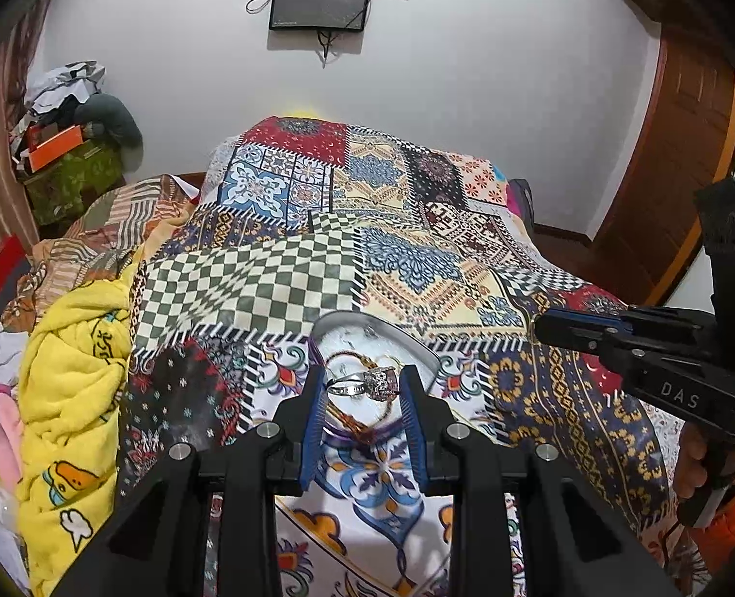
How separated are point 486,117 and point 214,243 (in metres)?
1.456

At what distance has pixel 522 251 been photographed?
56.5 centimetres

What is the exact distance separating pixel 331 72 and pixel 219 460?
1434 millimetres

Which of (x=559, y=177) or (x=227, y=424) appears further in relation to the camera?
(x=559, y=177)

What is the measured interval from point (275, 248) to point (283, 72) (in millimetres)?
1214

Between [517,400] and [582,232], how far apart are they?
2295mm

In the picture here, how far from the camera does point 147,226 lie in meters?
0.642

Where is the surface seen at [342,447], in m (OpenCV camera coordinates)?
(-0.018, 0.104, 0.189)

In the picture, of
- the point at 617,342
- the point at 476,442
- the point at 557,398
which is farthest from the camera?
the point at 557,398

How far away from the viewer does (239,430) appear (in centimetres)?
18.1

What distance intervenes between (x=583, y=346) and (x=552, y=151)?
1.825 meters

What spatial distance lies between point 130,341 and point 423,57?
146.9 centimetres

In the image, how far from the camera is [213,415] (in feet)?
0.627

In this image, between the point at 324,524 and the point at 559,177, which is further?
the point at 559,177

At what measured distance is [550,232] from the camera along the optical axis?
180.3cm

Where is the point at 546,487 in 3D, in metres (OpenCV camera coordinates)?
(0.044, 0.046, 0.052)

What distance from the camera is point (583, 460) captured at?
0.637ft

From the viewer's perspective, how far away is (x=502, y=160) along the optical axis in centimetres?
141.7

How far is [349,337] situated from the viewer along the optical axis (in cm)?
23.4

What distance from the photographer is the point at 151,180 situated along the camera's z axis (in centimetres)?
69.5

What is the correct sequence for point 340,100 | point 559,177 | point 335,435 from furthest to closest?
point 559,177, point 340,100, point 335,435

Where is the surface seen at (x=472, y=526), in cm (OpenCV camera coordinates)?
(2.2, 4.7, 4.6)

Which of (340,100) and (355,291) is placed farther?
(340,100)
